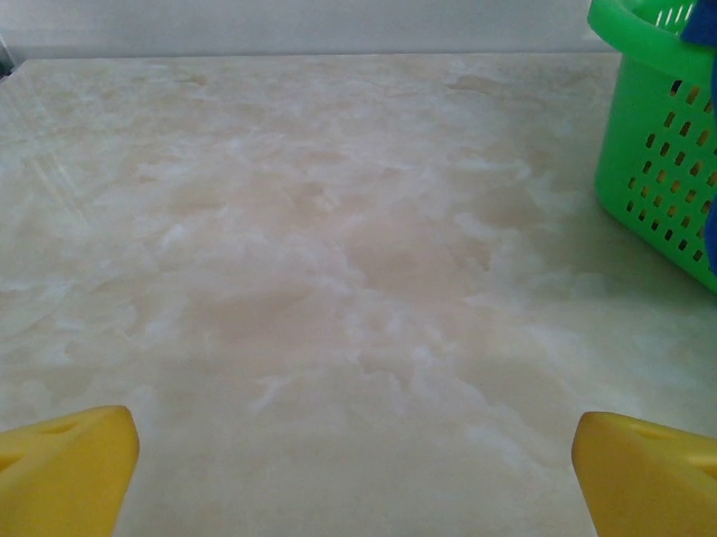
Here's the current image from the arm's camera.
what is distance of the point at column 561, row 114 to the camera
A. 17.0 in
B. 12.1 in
B
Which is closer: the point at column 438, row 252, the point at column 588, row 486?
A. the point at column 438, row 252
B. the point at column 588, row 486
B
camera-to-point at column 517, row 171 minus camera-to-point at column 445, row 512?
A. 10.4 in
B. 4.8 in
B
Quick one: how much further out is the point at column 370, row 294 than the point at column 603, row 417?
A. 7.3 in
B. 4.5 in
B
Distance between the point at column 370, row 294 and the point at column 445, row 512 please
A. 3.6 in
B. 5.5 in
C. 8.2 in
A
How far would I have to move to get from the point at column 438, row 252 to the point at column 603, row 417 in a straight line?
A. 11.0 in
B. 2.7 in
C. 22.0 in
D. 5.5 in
D
